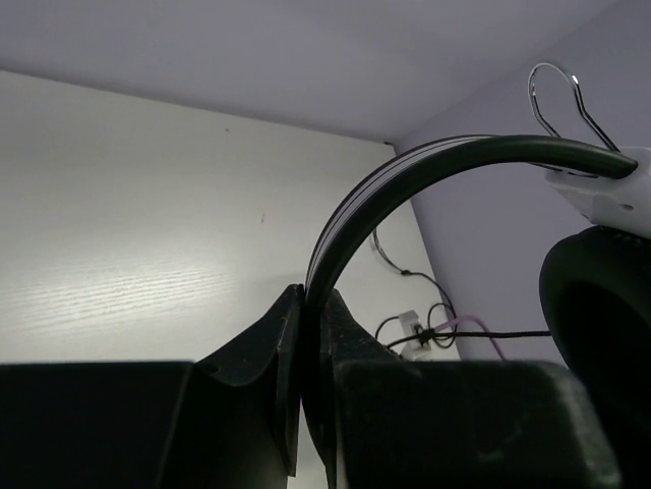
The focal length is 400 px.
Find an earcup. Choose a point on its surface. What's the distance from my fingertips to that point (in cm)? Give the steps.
Where the fingertips would meet: pixel (312, 293), depth ≈ 14.9 cm
Earcup: pixel (595, 274), depth ≈ 14.2 cm
Forward = object depth - fingertip depth = 14.2 - 14.9 = -0.7 cm
Right of the fingertips ≈ 10.2 cm
Down from the fingertips ≈ -0.7 cm
Total distance = sqrt(forward^2 + right^2 + down^2) = sqrt((-0.7)^2 + 10.2^2 + (-0.7)^2) = 10.2 cm
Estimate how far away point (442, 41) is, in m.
0.641
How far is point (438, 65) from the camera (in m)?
0.709
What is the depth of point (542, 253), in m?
0.797
